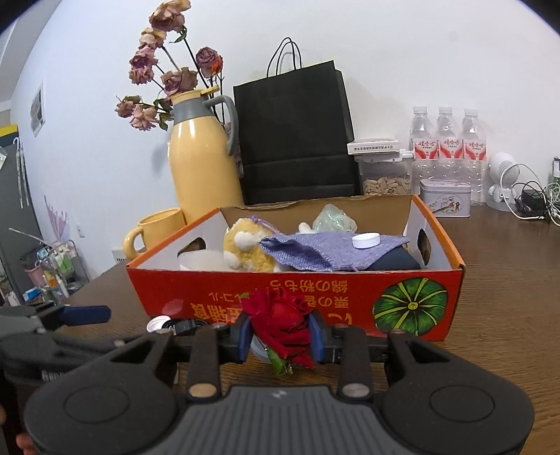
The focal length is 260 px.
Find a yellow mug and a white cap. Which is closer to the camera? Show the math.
Yellow mug: at (158, 228), depth ~ 45.2 cm
White cap: at (365, 240), depth ~ 25.5 cm
Comparison: 25.5 < 45.2
Closer: white cap
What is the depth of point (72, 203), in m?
1.218
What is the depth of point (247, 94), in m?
0.517
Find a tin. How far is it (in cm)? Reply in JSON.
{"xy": [445, 198], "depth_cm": 42.0}
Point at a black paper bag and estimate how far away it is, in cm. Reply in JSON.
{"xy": [294, 133], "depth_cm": 51.3}
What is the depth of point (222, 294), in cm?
22.1
